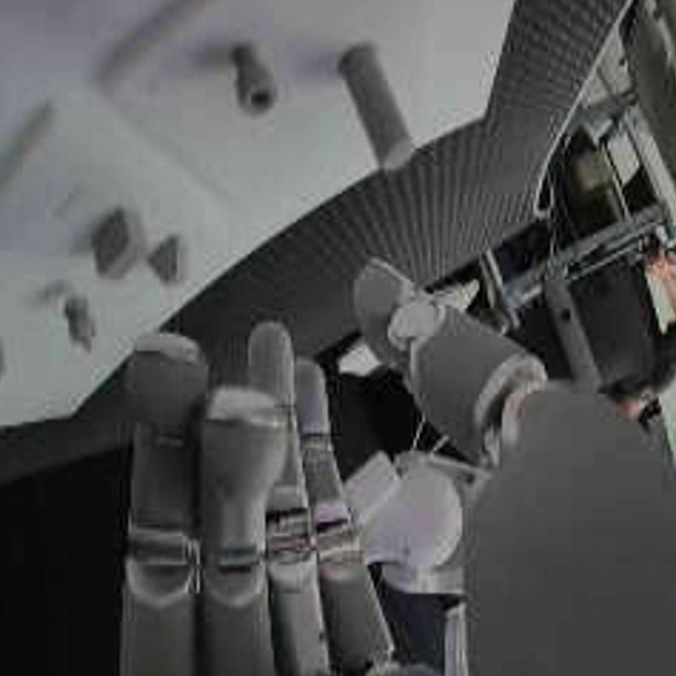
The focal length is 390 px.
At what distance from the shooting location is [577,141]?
3.784 feet

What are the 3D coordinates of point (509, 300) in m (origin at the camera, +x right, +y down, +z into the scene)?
(0.516, -0.106, 1.102)

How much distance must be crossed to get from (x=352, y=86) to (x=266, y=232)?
122 millimetres

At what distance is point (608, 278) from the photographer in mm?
1090

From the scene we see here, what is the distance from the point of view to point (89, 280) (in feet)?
0.60

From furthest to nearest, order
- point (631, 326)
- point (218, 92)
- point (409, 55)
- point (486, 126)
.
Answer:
1. point (631, 326)
2. point (486, 126)
3. point (409, 55)
4. point (218, 92)

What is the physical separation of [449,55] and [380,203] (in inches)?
5.37

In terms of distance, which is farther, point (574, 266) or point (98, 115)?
point (574, 266)

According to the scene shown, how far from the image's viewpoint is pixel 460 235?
0.48m

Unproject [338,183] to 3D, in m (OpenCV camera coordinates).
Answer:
(-0.001, -0.081, 0.249)

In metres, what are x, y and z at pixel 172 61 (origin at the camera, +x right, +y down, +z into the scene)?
(-0.057, -0.077, 0.117)

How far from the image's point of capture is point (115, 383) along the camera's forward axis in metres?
0.32

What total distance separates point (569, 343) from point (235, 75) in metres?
1.20

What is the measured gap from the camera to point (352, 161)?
0.760 ft

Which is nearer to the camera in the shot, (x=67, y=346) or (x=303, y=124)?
(x=303, y=124)

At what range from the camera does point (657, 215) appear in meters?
0.95

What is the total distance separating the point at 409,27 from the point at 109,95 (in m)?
0.12

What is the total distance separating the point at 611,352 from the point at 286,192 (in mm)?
1232

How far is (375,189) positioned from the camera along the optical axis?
0.931 feet

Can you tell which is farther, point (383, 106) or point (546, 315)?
point (546, 315)

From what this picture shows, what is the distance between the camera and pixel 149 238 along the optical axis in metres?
0.19

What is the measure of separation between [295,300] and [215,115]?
10.54 inches

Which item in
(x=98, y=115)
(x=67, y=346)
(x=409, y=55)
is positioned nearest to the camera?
(x=98, y=115)
